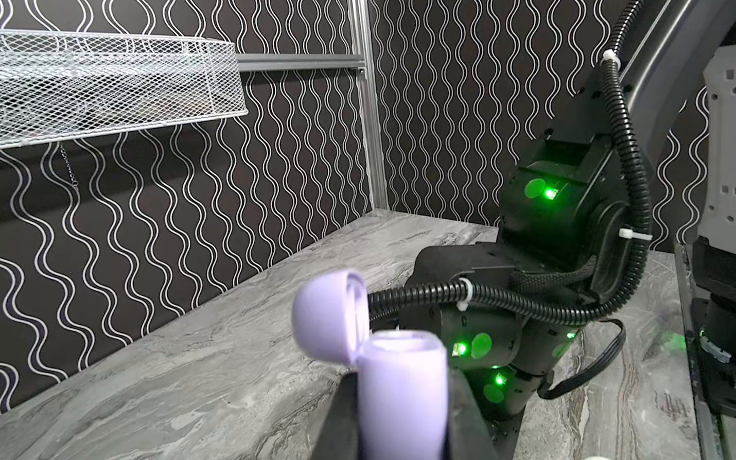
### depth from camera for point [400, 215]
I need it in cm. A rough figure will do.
Close to 96cm.

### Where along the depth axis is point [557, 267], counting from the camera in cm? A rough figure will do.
Its depth is about 21cm.

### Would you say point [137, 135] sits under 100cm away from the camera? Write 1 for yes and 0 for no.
1

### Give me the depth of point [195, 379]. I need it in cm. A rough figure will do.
I'd say 51cm.

